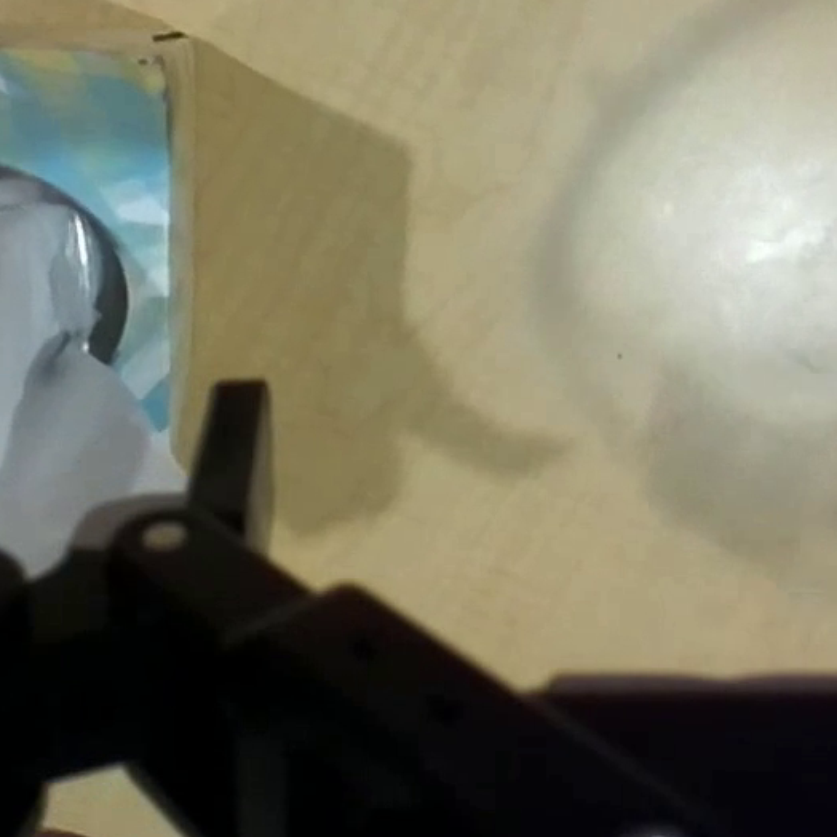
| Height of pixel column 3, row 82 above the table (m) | 0.129 |
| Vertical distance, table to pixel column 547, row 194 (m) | 0.000 |
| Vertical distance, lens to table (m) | 0.396 |
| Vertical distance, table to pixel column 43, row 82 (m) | 0.129 |
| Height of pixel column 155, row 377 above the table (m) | 0.130 |
